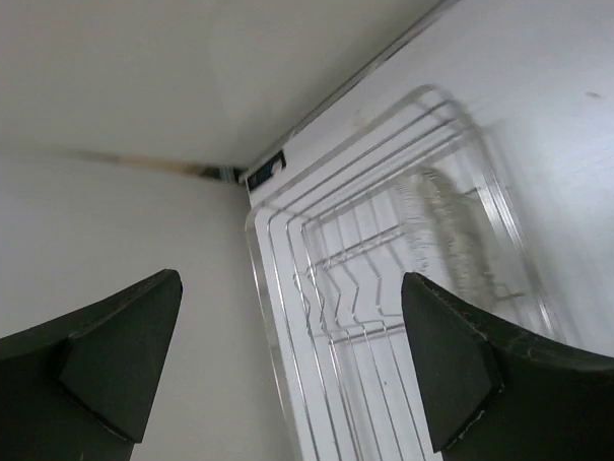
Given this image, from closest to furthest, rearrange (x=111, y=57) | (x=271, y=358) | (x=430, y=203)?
(x=430, y=203) → (x=111, y=57) → (x=271, y=358)

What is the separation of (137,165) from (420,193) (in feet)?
1.58

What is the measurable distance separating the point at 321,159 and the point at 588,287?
363 mm

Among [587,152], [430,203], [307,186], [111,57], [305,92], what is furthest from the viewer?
[307,186]

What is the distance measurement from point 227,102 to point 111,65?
0.503 ft

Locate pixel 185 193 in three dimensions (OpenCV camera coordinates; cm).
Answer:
(-20.6, -6.3, 67.3)

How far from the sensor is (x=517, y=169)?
391mm

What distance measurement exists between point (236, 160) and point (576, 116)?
1.663 ft

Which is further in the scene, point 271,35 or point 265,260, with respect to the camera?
point 265,260

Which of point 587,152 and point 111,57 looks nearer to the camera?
point 587,152

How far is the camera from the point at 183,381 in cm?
56.6

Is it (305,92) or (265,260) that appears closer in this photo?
(305,92)

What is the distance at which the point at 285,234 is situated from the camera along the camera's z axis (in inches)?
25.25

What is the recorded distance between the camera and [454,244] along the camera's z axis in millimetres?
289

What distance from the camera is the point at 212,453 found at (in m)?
0.56

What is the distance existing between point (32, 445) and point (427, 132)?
459 millimetres

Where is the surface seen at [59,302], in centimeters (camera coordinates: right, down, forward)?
(-31.3, 9.1, 49.5)

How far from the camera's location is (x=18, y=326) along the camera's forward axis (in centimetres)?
45.9

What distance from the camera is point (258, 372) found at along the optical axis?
652 mm

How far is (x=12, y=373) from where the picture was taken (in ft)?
0.21

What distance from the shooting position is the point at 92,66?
431 millimetres

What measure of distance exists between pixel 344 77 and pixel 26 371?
0.55 meters

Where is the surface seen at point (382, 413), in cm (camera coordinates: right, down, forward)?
(9.4, 22.9, 49.5)
